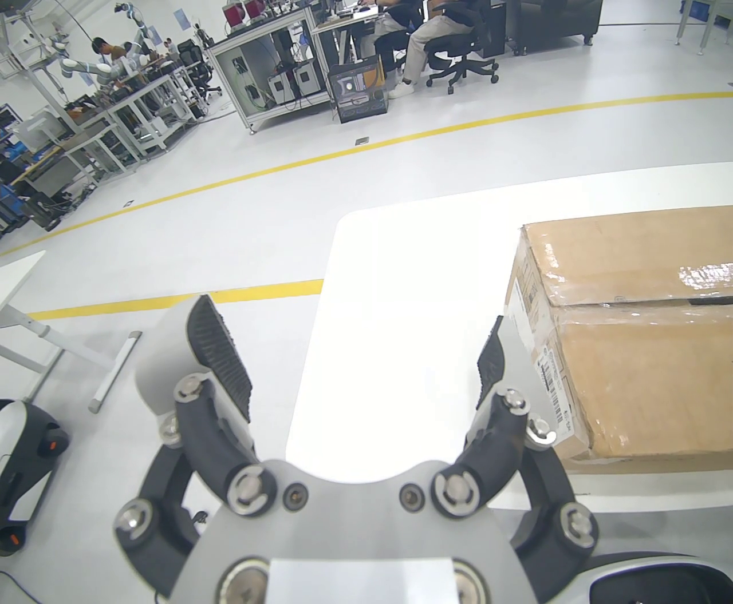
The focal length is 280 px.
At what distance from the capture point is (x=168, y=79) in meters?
3.835

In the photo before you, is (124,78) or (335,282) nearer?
(335,282)

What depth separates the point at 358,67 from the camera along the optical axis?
7.568 ft

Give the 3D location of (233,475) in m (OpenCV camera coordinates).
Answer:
(-0.029, 0.041, 0.064)

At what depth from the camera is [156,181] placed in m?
3.203

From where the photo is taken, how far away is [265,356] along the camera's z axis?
1.253 meters

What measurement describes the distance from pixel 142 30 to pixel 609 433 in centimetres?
604.9

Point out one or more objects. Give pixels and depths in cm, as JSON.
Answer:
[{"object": "box", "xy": [641, 333], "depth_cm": 21.2}]

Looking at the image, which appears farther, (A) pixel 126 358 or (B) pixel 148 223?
(B) pixel 148 223

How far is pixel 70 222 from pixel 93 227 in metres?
0.869

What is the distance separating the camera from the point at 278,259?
1648 mm

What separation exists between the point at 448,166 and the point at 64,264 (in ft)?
12.013

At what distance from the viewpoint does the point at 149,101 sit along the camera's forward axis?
384.5 cm

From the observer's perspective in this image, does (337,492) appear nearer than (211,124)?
Yes

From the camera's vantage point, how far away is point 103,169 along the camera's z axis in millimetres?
3943

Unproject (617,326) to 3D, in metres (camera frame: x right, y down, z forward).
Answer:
(0.221, 0.018, 0.219)

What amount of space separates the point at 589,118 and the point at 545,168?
655mm

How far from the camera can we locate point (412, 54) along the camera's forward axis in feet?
7.707
